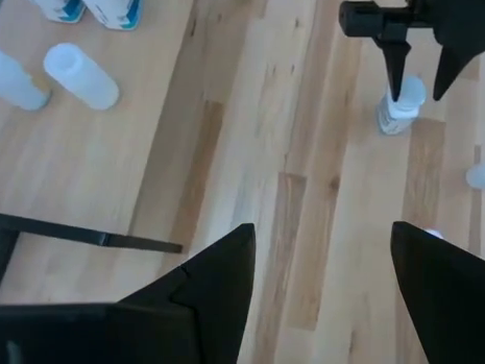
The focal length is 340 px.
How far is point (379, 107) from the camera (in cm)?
46.6
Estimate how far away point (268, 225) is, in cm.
44.3
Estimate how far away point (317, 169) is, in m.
0.462
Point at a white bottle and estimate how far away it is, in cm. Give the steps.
Position in the image: (70, 66)
Endpoints: (70, 90), (94, 62)
Span in pixels = √((94 − 70)² + (90 − 62)²) = 37 px
Actual span ≈ 3.0 cm
Depth = focal length × actual span / span in pixels = 340 × 3.0 / 37 = 27.6 cm
